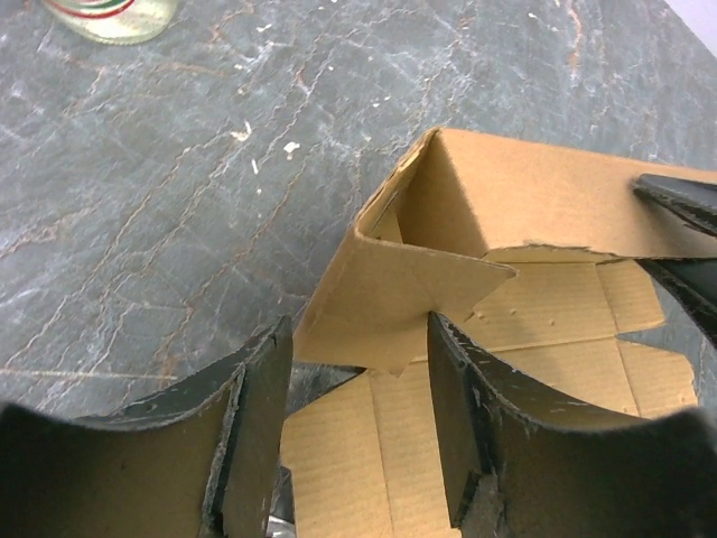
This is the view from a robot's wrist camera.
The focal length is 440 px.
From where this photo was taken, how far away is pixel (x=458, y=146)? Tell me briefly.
Its depth is about 13.8 centimeters.
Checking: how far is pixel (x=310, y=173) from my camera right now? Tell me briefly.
22.2 centimeters or so.
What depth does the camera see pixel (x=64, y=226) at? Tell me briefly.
Roughly 16.9 centimeters.
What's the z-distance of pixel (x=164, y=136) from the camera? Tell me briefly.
About 19.8 centimeters from the camera.
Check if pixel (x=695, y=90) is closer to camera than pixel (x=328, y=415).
No.
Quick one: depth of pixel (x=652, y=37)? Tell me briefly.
The depth is 43.9 centimeters.
